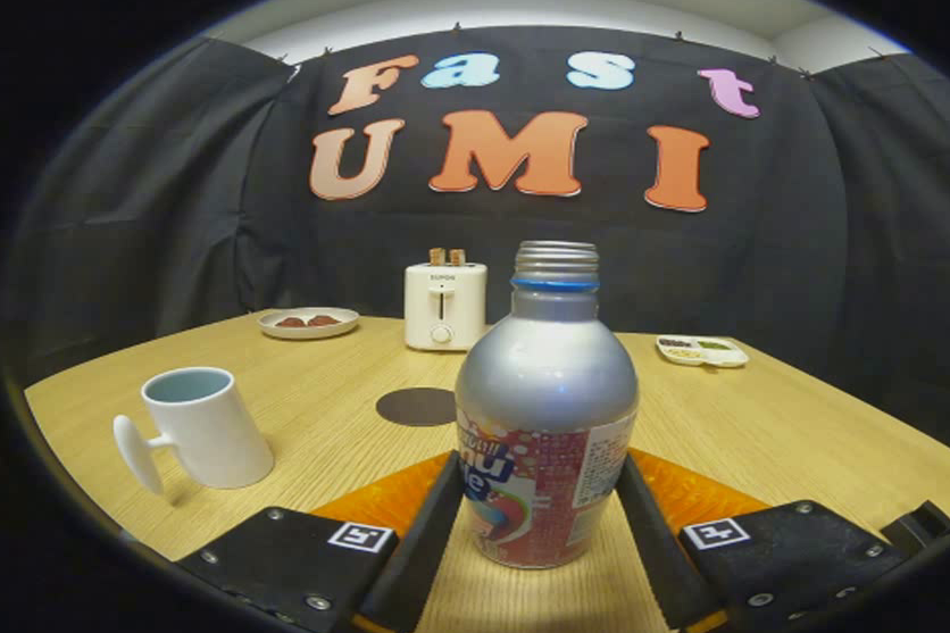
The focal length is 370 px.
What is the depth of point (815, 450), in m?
0.262
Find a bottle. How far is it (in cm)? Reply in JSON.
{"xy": [547, 414], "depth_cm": 10.6}
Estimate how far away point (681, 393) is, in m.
0.452
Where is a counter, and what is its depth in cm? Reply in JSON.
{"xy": [791, 436], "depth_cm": 30.1}
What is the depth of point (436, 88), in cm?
78.9
